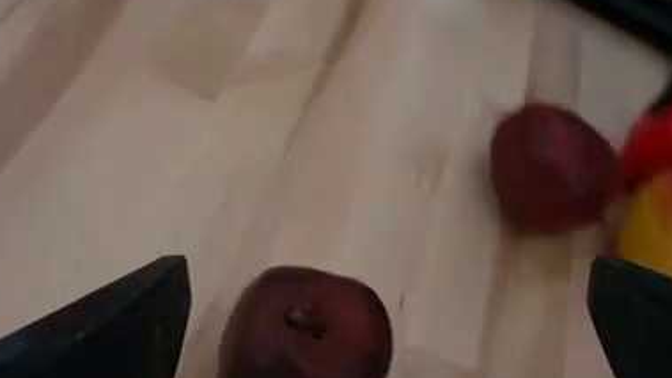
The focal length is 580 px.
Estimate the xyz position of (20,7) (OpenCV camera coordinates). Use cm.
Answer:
(-16.8, -9.7, 30.6)

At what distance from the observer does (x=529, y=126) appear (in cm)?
32.1

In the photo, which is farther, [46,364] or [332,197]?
[332,197]

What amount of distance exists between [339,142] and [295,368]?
0.551 feet

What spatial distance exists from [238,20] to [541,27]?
0.251 meters

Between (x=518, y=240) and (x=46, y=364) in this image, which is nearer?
(x=46, y=364)

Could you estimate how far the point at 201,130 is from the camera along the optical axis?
0.305 meters

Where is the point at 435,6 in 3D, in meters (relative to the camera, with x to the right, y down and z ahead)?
(0.074, -0.136, 0.426)

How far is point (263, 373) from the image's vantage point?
189 mm

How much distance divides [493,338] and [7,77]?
279 mm

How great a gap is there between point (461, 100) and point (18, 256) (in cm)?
27.4

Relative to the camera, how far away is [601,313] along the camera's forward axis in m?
0.103

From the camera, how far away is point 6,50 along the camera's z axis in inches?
11.45

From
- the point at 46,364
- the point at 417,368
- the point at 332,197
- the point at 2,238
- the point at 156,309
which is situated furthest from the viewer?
the point at 332,197

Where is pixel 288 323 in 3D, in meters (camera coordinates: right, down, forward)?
(-0.016, 0.045, 0.195)

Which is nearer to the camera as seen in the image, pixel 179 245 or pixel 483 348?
pixel 179 245

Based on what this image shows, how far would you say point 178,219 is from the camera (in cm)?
27.6

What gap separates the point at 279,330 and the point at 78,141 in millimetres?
154

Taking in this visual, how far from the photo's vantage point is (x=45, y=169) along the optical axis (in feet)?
0.874

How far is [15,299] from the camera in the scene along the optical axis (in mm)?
235

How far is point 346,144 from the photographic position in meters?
0.333

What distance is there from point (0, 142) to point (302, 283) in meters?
0.164

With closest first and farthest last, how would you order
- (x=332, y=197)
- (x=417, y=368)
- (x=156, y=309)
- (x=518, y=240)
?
1. (x=156, y=309)
2. (x=417, y=368)
3. (x=332, y=197)
4. (x=518, y=240)
